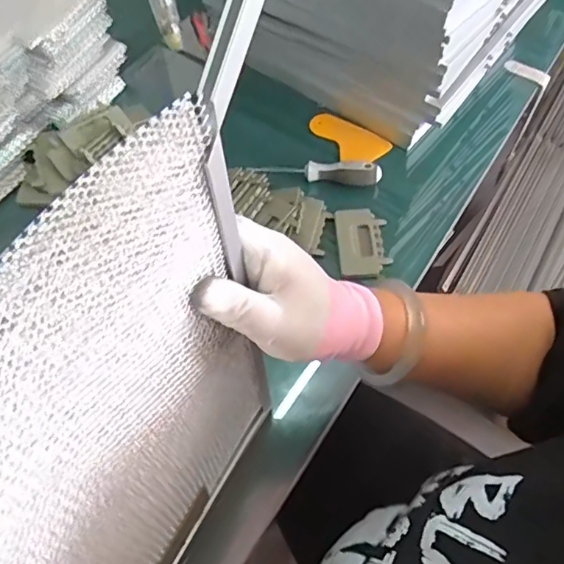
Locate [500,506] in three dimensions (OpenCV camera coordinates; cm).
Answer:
(10.8, 11.1, 26.8)

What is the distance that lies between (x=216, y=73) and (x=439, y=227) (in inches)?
27.78

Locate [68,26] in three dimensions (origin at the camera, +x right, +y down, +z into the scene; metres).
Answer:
(-0.247, -0.296, 0.625)

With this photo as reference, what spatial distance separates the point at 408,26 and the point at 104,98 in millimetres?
404

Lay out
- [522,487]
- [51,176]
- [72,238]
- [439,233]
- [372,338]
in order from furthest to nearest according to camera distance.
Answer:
[439,233], [51,176], [372,338], [522,487], [72,238]

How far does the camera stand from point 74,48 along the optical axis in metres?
0.651

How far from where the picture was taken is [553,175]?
868mm

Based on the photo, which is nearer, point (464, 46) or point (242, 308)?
point (242, 308)

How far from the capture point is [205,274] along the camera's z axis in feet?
0.925

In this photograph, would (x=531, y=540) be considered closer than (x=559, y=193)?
Yes

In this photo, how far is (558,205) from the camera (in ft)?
2.896

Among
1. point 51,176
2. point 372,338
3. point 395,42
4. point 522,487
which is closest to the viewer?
point 522,487

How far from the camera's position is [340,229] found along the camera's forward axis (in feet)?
1.981

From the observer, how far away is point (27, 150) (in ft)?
2.120

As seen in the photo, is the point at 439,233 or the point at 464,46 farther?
the point at 439,233

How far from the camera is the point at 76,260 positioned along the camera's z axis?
238mm

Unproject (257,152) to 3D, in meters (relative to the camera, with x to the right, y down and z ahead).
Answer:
(-0.040, -0.210, 0.875)

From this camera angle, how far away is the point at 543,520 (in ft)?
0.832

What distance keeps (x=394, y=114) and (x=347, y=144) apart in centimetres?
7.3

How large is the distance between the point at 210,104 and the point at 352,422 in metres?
0.459

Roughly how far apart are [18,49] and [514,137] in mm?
680

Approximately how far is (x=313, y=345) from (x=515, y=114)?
625 mm

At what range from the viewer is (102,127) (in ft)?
2.125
